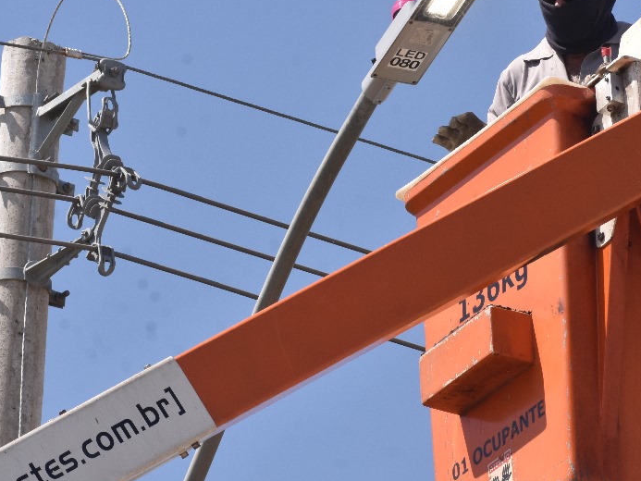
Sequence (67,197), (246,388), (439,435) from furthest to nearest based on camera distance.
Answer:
(67,197) → (439,435) → (246,388)

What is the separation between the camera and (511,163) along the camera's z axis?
489 inches

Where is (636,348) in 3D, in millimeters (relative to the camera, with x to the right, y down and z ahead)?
(880, 300, 11587)

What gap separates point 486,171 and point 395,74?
6.06ft

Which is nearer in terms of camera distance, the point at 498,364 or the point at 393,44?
the point at 498,364

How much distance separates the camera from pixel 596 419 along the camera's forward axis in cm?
1133

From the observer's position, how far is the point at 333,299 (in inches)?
435

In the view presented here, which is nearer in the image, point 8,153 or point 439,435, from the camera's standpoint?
point 439,435

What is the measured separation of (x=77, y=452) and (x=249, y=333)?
57 centimetres

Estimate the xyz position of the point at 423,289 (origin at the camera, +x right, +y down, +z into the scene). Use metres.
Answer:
(0.27, 0.13, 11.16)

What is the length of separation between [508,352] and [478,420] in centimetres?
63

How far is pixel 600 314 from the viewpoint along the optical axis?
1167cm

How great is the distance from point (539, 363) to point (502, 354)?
11cm

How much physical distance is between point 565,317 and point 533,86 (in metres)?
2.57

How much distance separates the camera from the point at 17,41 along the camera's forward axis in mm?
18512

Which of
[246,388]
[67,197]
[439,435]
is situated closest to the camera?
[246,388]

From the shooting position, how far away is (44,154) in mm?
18030

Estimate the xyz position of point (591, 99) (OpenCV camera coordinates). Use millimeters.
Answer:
(794, -413, 12209)

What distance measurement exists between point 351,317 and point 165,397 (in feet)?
1.85

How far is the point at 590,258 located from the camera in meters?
11.9

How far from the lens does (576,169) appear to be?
11460 millimetres

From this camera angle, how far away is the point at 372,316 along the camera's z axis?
11.0 m
